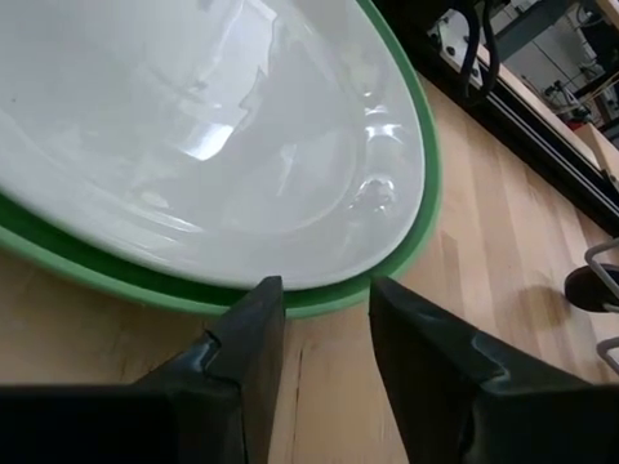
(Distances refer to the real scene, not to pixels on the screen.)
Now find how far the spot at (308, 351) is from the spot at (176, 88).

0.112 m.

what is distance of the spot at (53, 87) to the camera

0.125 m.

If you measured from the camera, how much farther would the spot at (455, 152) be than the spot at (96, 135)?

0.189 m.

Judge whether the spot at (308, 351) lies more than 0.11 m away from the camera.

Yes.

